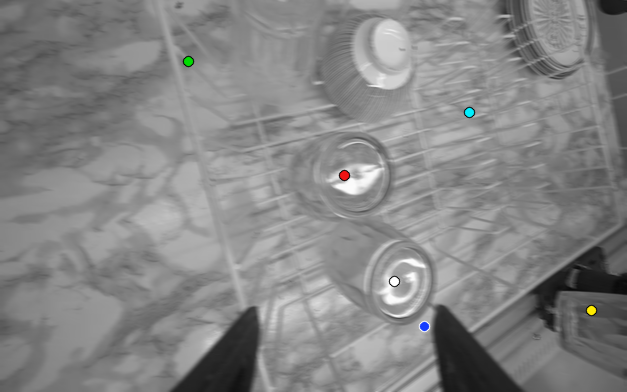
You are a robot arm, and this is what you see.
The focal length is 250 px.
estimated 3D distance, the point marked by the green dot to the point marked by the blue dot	0.410 m
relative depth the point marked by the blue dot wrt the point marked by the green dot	0.082 m
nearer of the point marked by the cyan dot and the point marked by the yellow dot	the point marked by the yellow dot
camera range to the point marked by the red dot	0.182 m
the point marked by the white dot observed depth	0.195 m
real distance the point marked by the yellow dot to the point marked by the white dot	0.267 m
